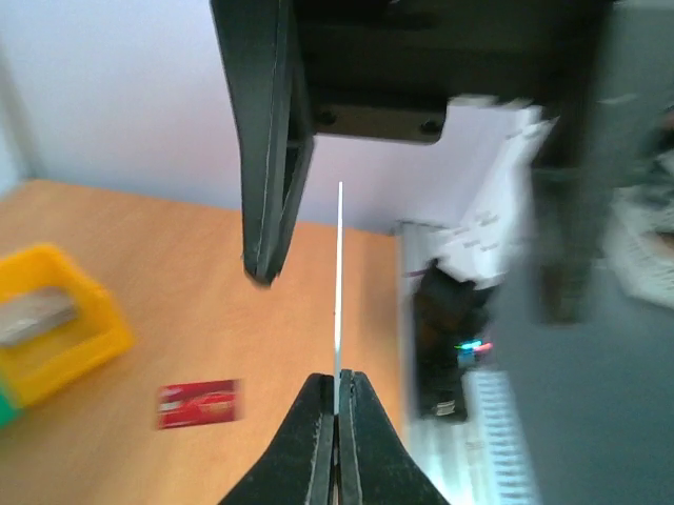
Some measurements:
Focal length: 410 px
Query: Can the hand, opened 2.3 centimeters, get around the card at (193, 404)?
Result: Nope
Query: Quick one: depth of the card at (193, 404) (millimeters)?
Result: 456 millimeters
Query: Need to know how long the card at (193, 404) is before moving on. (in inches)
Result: 3.4 inches
